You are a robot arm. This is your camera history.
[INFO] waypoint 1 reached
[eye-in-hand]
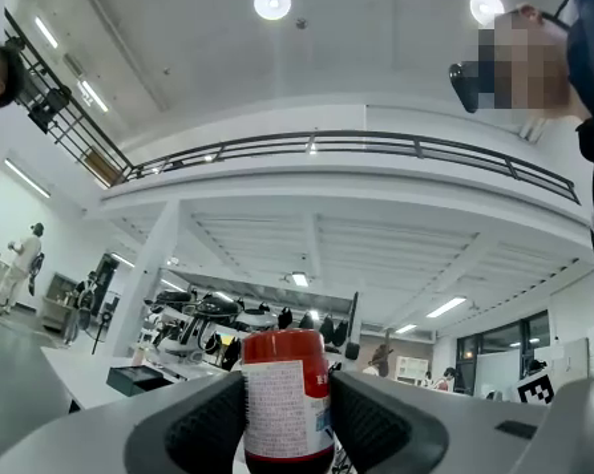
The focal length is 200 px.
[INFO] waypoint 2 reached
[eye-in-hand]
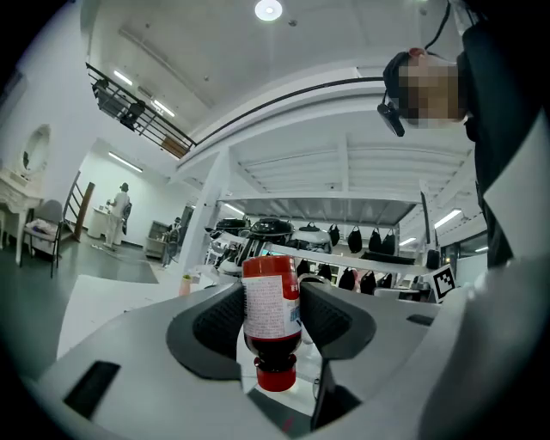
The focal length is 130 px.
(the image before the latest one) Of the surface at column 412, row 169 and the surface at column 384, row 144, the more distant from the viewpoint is the surface at column 384, row 144.
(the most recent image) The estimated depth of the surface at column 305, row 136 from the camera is 1.28 meters.
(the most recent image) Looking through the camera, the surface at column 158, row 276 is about 2.00 meters away.
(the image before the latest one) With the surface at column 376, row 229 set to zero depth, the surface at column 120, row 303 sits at -0.77 meters.
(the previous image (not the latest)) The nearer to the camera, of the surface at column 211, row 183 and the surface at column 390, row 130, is the surface at column 211, row 183.
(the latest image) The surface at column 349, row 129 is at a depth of 1.01 meters.
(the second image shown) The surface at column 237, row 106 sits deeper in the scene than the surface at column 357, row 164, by 1.39 meters.
